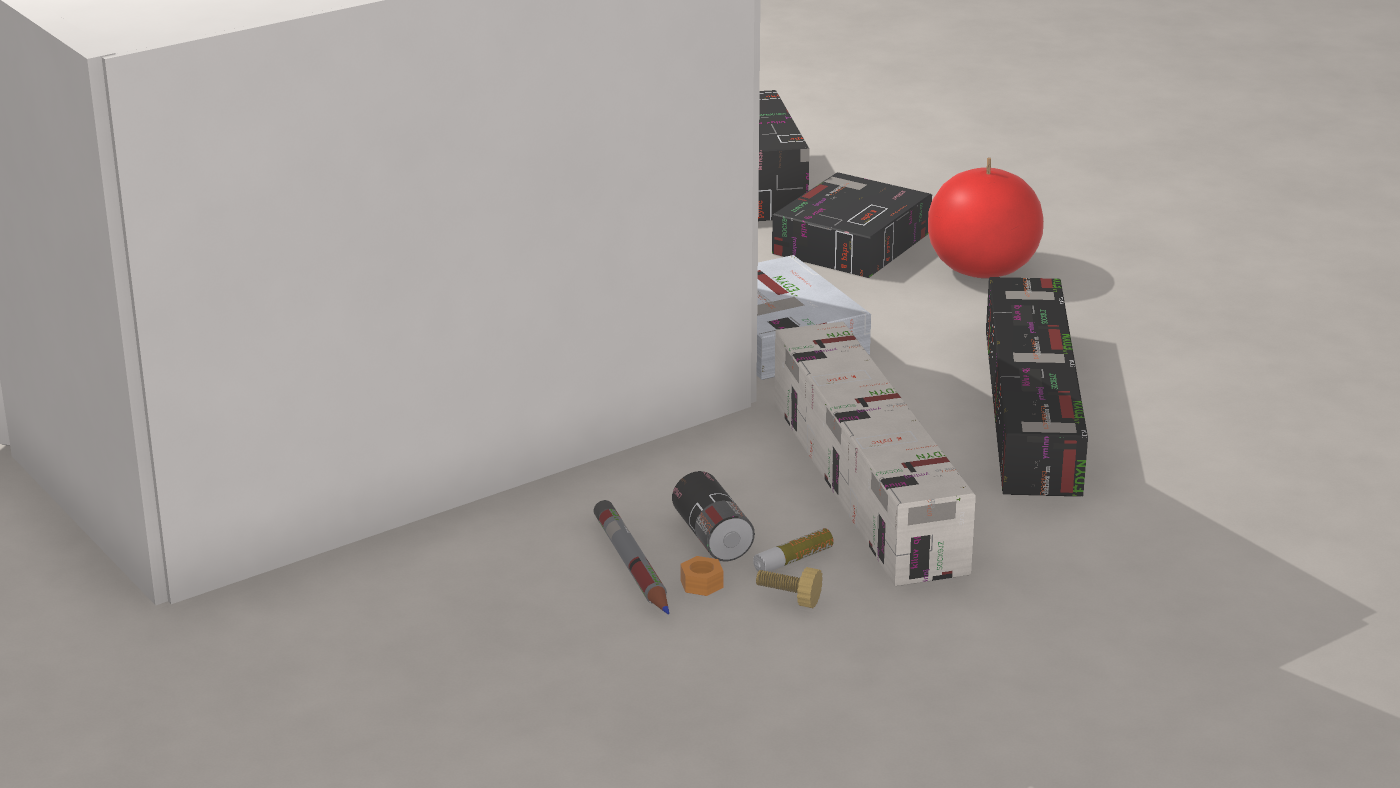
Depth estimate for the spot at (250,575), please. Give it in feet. 3.9 feet
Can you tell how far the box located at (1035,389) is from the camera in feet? 4.3 feet
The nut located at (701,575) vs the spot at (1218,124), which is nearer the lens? The nut located at (701,575)
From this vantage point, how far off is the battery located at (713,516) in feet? 4.0 feet
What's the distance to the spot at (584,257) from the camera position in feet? 4.1 feet
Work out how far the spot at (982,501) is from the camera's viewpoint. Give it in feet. 4.2 feet
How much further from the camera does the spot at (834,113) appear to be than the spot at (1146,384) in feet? 1.3 feet
